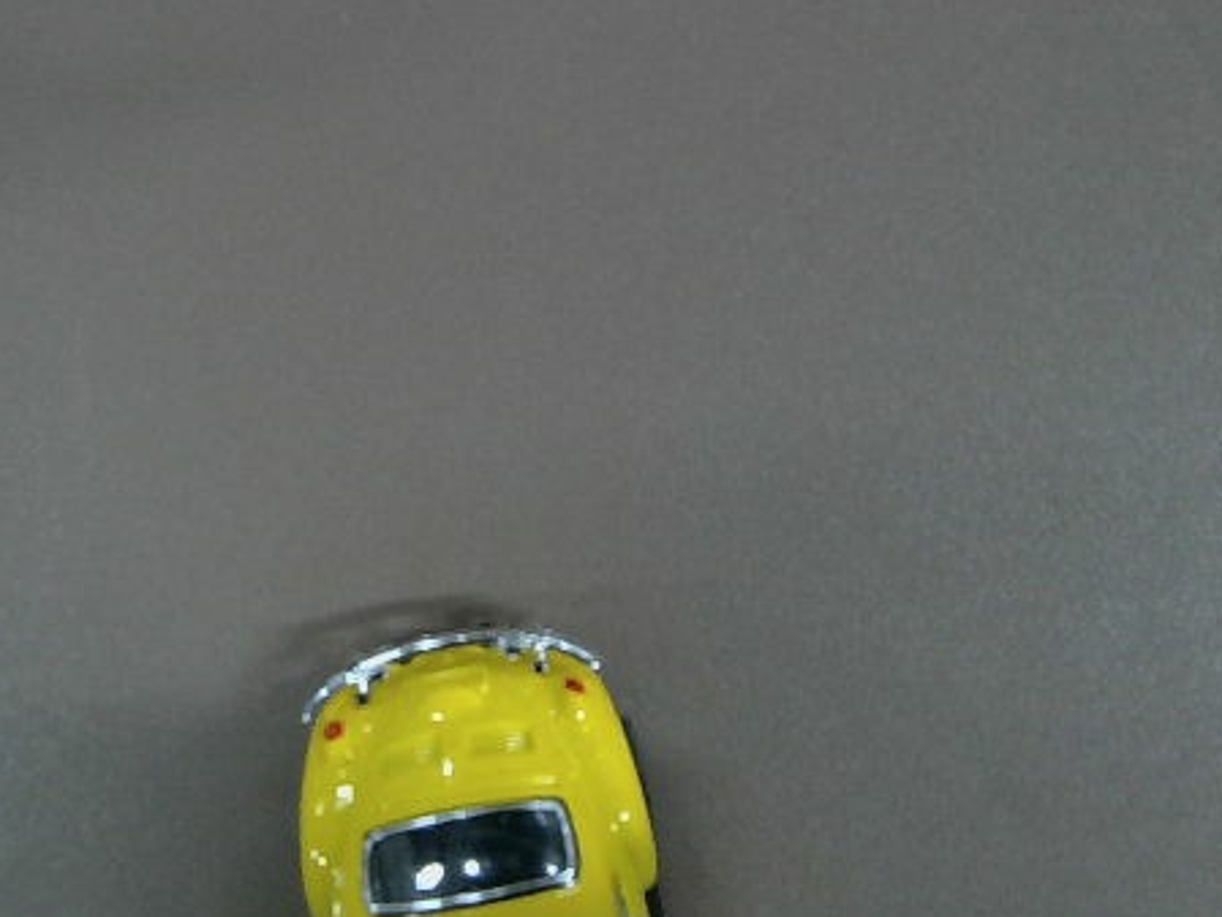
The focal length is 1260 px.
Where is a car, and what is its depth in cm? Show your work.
Location: (474, 828)
Edge pixels: (302, 878), (652, 830)
Apparent span = √((652 − 302)² + (878 − 830)²) = 353 px
Physical span ≈ 4.6 cm
Depth = focal length × physical span / apparent span = 1260 × 4.6 / 353 = 16.4 cm
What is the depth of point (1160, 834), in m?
0.18
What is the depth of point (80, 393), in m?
0.19
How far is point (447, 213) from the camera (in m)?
0.19
